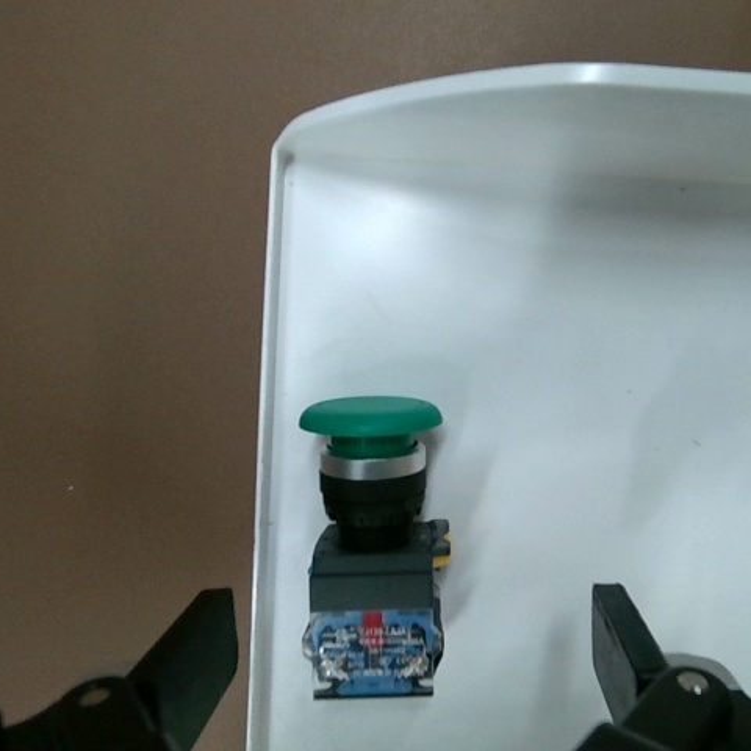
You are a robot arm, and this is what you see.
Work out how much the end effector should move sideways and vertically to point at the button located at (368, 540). Left 1.6 cm, up 0.5 cm
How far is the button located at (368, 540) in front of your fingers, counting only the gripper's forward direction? 2.8 cm
